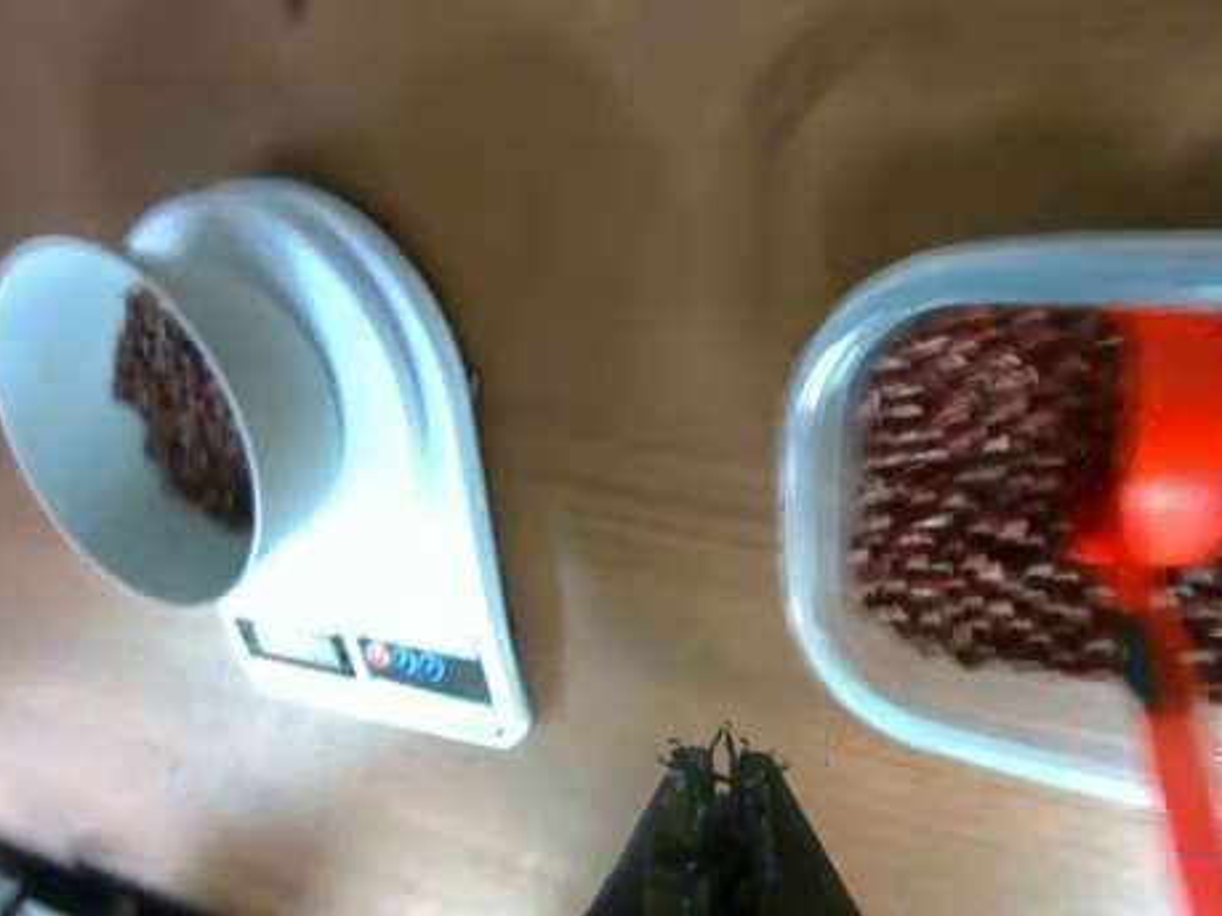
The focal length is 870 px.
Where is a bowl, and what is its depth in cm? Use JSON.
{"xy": [70, 400], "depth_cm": 30.3}
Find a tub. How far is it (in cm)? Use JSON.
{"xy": [805, 485], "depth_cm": 19.5}
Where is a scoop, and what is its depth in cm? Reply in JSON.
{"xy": [1188, 480], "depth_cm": 17.7}
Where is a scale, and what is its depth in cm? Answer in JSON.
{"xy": [400, 520], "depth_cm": 30.6}
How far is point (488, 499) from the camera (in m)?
0.331
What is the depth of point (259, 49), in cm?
30.4
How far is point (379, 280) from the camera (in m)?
0.287
